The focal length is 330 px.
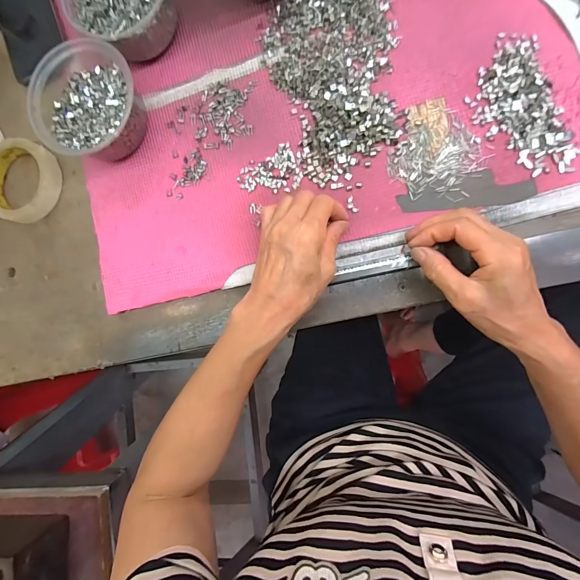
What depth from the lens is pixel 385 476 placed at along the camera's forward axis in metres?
0.35

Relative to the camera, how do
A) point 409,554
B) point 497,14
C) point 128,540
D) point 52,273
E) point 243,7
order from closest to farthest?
point 409,554 → point 128,540 → point 497,14 → point 243,7 → point 52,273

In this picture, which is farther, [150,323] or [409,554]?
[150,323]

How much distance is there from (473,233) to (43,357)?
48.5 centimetres

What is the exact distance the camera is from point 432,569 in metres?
0.23

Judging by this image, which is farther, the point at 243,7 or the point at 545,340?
the point at 243,7

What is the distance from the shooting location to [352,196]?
1.123 feet

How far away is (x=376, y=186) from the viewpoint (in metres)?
0.34

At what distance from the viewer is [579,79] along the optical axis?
0.32 metres

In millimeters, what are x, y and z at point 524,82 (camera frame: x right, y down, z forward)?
(219, -194, 317)

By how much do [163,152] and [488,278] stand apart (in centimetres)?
35.3

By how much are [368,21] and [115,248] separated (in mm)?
363

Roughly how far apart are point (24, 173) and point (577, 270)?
0.64 m

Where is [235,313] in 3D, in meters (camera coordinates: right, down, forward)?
(-0.049, 0.021, 0.296)

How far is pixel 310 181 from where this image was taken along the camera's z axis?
350 mm

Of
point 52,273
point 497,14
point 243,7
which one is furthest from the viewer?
point 52,273

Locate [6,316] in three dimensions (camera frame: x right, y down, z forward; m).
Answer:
(-0.356, 0.033, 0.407)

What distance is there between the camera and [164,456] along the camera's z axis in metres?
0.29

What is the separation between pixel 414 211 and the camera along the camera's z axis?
0.33 m

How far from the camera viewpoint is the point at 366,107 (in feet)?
1.08

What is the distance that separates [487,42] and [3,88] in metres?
0.57

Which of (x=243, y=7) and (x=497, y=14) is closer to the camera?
(x=497, y=14)

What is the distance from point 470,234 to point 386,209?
93mm
